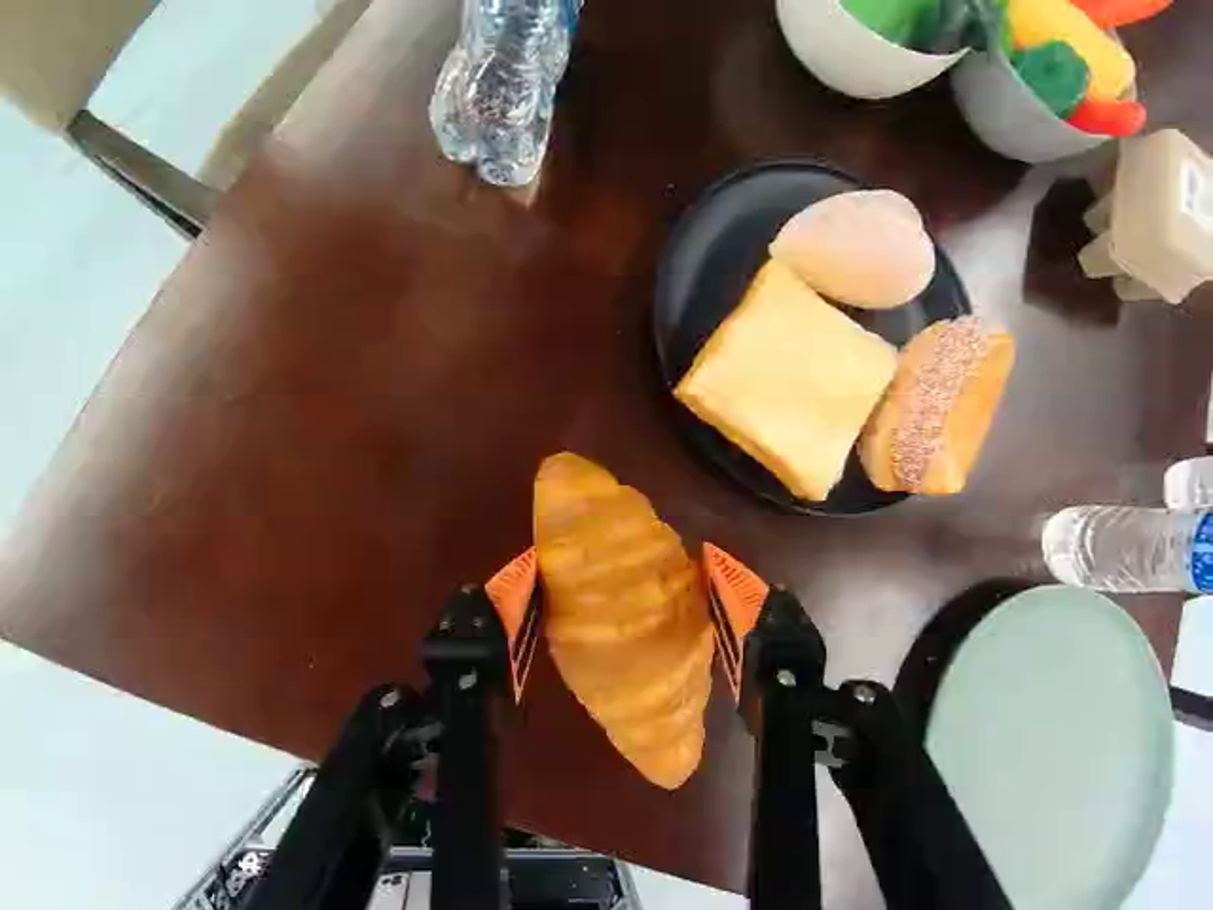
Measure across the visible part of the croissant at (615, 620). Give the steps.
Actual span ≈ 5.9 cm
Edge pixels: (547, 629), (705, 610)
Span in pixels = sqrt((705 - 547)^2 + (629 - 610)^2) = 159 px
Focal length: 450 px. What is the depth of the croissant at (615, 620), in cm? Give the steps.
Depth = focal length * actual span / span in pixels = 450 * 5.9 / 159 = 16.7 cm
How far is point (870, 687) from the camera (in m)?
0.118
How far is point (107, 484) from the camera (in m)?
0.222
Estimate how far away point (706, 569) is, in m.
0.178
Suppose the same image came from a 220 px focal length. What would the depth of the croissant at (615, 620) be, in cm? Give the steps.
Depth = focal length * actual span / span in pixels = 220 * 5.9 / 159 = 8.2 cm
